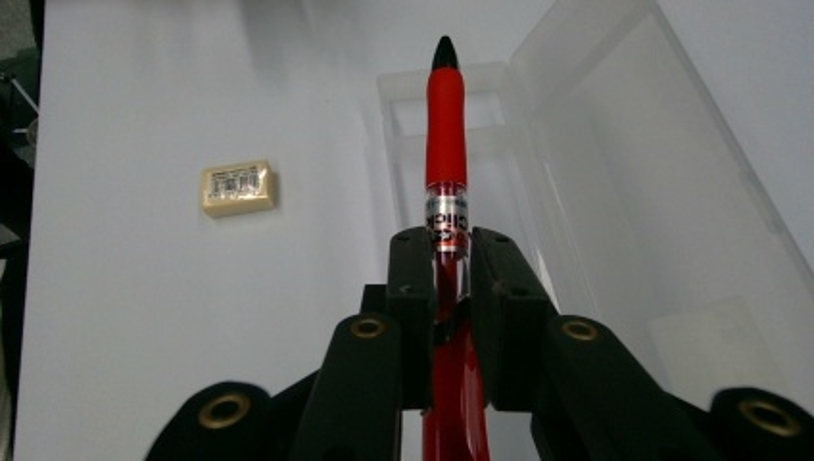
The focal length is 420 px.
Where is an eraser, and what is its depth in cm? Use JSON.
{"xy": [237, 185], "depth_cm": 20.3}
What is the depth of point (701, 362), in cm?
13.3
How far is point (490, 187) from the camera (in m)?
0.215
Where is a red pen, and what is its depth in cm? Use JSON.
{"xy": [444, 123], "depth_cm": 9.7}
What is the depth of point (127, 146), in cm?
22.9
